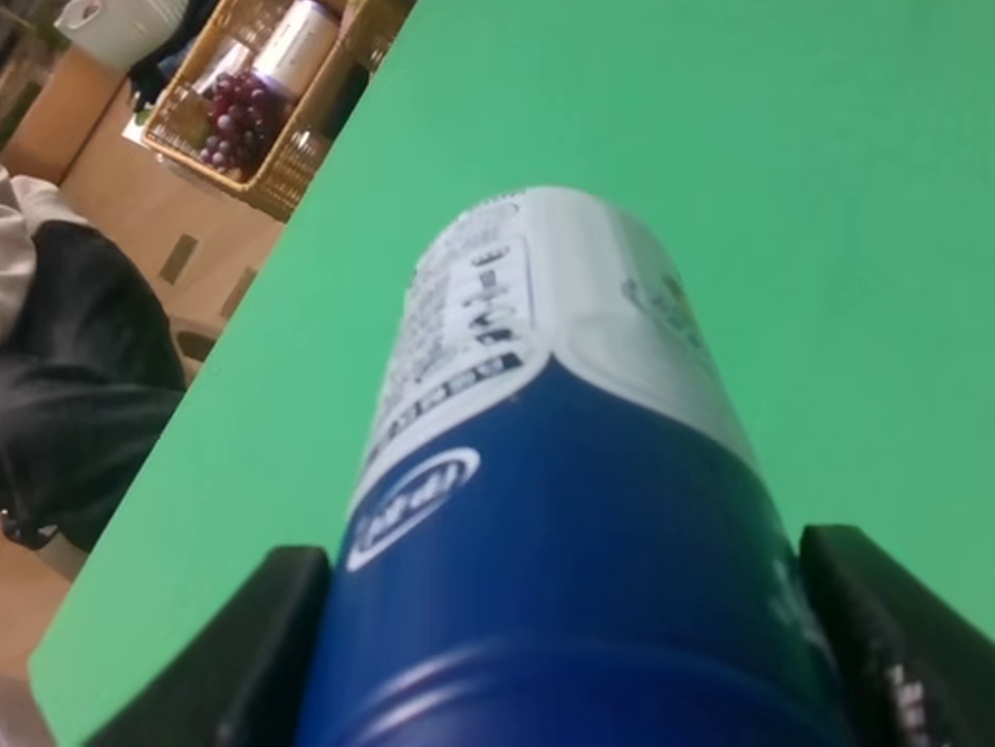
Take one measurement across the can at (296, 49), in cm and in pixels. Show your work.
Real span ≈ 11.9 cm
Edge pixels: (271, 89), (325, 7)
Span in pixels = √((325 - 271)² + (89 - 7)²) = 98 px
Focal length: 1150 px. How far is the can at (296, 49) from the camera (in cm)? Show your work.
Distance = focal length · real span / span in pixels = 1150 · 11.9 / 98 = 139.6 cm
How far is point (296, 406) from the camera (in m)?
0.645
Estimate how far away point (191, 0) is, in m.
1.651
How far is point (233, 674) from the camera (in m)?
0.090
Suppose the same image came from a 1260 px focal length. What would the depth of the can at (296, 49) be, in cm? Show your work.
Distance = focal length · real span / span in pixels = 1260 · 11.9 / 98 = 153.0 cm
